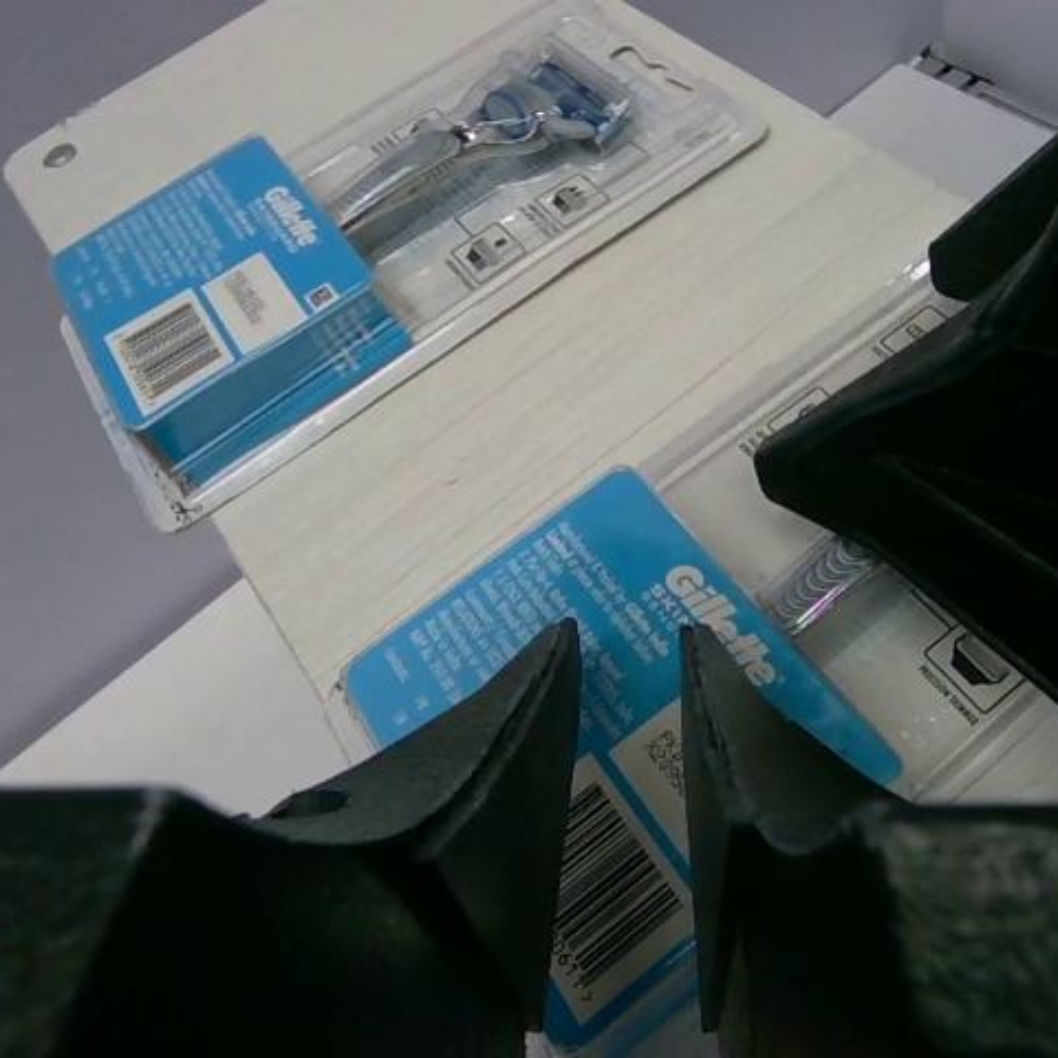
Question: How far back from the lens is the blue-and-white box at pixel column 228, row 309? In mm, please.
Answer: 217 millimetres

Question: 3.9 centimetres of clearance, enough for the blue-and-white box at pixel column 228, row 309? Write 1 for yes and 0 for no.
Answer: 0

